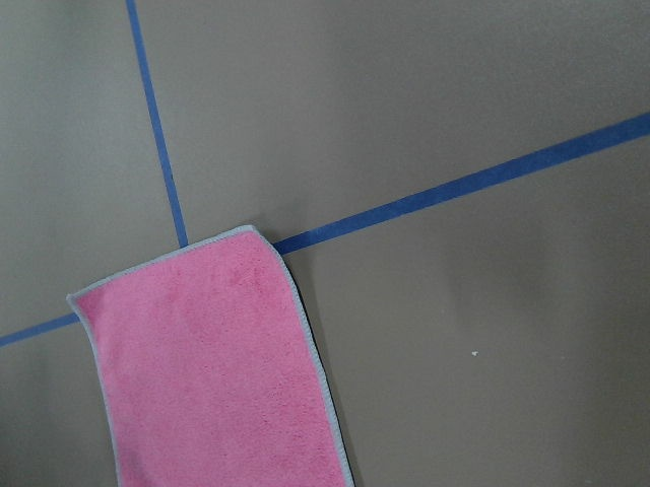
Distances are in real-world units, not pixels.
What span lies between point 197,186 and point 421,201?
186 millimetres

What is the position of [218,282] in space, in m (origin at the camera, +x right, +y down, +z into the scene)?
(-0.082, 0.031, 0.360)

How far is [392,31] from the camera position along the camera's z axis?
0.943 feet

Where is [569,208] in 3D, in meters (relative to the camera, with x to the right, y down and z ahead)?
(0.125, -0.017, 0.240)

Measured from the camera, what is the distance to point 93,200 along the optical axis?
0.442 m

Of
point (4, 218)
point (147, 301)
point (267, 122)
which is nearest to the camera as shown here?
point (267, 122)

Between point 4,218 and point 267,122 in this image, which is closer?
point 267,122

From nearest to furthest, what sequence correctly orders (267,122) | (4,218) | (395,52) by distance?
(395,52) < (267,122) < (4,218)

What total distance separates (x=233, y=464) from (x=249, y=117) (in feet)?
0.853

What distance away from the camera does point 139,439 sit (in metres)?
0.410

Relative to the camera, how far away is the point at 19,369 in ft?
1.695

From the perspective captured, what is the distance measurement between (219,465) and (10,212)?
374 millimetres

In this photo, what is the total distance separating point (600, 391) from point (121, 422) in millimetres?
386

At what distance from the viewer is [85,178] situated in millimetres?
448

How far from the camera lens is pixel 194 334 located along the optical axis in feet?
1.226

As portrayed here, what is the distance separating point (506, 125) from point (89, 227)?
0.379 meters

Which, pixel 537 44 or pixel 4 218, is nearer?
pixel 537 44

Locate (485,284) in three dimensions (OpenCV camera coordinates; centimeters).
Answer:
(9.0, 2.4, 26.2)

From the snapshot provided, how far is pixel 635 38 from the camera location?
22.4 centimetres

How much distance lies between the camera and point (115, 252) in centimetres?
42.8

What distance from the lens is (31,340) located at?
502 millimetres

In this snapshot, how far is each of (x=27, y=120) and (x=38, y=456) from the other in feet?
1.186

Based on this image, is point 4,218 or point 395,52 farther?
point 4,218
